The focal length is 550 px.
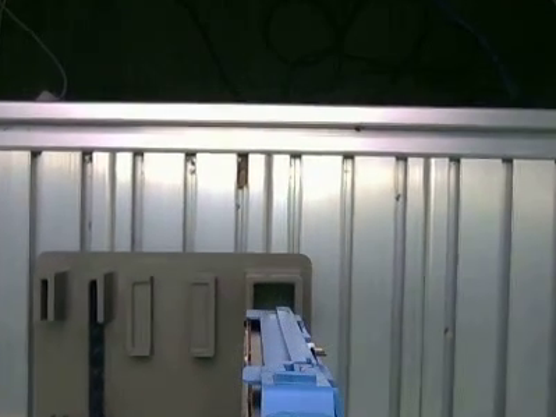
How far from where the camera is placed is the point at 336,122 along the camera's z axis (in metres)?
0.422

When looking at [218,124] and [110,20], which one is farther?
[110,20]

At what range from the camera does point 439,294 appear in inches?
16.51

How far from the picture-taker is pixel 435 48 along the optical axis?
127.2cm

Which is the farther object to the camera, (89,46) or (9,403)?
(89,46)

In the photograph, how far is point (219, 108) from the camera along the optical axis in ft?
1.382

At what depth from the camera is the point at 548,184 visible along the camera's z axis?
1.392 feet

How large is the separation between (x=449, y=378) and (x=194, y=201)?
0.236 meters

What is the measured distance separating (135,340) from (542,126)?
341 mm

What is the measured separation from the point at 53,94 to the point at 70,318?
100.0cm

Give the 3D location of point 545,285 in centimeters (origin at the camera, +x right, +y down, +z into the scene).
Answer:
(20.1, 5.8, 42.1)

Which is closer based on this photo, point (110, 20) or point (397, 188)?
point (397, 188)

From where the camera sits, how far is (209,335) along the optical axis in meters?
0.395

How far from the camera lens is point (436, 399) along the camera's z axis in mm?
416

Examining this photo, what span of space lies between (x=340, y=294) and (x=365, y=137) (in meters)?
0.120

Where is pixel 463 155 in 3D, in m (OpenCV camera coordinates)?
(0.139, -0.039, 0.423)

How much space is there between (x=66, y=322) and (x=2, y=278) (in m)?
0.063

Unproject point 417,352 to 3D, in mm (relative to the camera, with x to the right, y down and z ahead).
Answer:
(105, 109, 417)

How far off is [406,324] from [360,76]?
0.938 meters

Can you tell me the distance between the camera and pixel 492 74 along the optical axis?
127.4 cm

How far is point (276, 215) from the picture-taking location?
0.419 m
